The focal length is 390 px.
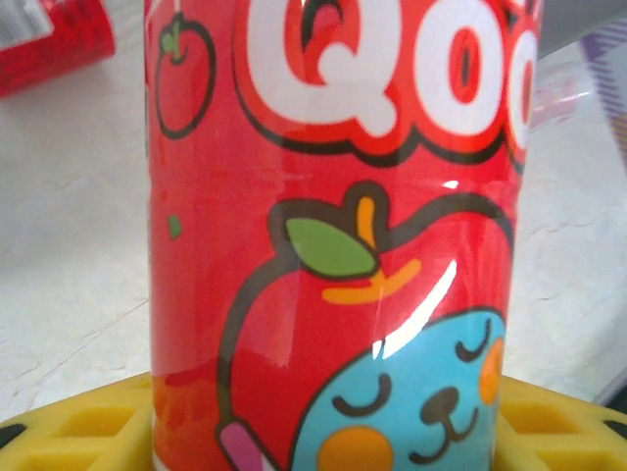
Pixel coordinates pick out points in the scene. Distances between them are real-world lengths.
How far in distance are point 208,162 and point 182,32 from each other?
0.058 feet

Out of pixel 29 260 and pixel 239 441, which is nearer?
pixel 239 441

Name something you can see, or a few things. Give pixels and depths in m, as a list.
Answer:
- red-wrapped bottle [333,244]: 0.048 m

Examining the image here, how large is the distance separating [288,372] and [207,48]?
0.042 m

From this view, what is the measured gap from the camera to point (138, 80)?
0.798 ft

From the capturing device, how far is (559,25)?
0.837ft

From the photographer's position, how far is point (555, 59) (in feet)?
1.477

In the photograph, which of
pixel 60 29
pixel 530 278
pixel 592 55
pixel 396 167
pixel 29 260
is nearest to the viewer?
pixel 396 167

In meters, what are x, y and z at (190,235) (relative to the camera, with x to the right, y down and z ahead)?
(-0.016, 0.000, 0.052)

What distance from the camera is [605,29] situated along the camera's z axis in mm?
520

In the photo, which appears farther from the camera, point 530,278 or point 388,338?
point 530,278

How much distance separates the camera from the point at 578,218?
421mm

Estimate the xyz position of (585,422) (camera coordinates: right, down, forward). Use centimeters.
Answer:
(4.5, 3.0, 6.2)

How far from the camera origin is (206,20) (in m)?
0.049

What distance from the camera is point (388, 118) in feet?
0.153

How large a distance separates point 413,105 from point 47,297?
0.226 meters

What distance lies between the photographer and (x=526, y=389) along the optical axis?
7.4 centimetres

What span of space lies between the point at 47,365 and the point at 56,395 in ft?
0.054
